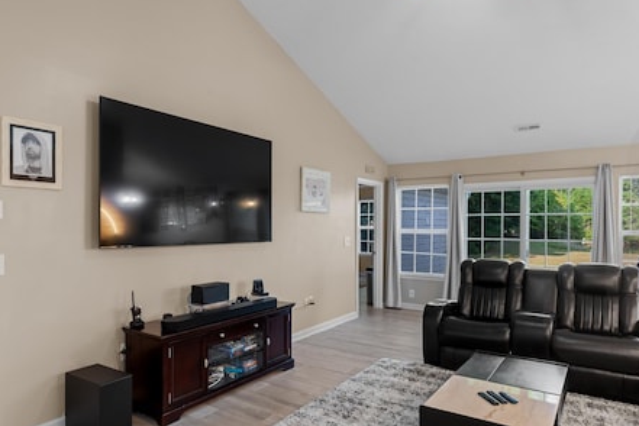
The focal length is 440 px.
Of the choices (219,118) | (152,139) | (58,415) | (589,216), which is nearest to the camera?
(58,415)

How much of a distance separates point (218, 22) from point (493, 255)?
201 inches

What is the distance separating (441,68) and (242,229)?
279 centimetres

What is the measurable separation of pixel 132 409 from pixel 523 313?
10.7 feet

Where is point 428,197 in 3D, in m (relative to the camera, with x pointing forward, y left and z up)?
(7.22, -1.74, 0.24)

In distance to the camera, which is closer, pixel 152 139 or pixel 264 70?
pixel 152 139

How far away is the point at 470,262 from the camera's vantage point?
14.9ft

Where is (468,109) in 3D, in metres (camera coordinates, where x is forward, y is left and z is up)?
(5.57, -1.83, 1.27)

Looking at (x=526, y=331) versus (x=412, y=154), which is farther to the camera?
(x=412, y=154)

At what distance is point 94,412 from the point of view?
253cm

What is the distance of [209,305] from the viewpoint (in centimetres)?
349

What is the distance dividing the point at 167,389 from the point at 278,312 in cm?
133

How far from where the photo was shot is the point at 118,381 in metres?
2.60

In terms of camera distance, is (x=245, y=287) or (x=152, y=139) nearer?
(x=152, y=139)

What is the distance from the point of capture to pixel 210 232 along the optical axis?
378 centimetres

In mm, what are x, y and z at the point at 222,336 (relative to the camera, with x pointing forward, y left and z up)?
(3382, 764, -971)

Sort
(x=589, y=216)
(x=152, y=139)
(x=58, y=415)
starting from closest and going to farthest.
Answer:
(x=58, y=415) → (x=152, y=139) → (x=589, y=216)

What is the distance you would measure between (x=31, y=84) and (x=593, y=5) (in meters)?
4.34

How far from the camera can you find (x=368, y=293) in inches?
302

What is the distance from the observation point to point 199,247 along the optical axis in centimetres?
382

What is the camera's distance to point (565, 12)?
156 inches

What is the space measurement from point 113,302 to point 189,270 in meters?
0.72

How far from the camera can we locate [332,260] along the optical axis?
582 cm
